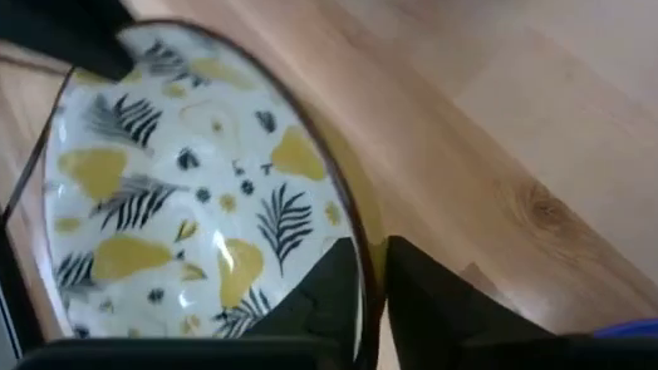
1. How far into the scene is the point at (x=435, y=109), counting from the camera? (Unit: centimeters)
Its depth is about 19.5 centimeters.
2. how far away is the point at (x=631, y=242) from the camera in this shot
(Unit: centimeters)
The point at (x=631, y=242) sits about 15.0 centimeters away.
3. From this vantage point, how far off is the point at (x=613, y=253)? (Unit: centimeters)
That's 15.2 centimeters.
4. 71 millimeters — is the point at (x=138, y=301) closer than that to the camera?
No.
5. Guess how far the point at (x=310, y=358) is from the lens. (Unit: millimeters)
Looks like 35 millimeters.
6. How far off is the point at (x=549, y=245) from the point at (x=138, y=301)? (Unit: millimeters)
Roughly 160 millimeters.
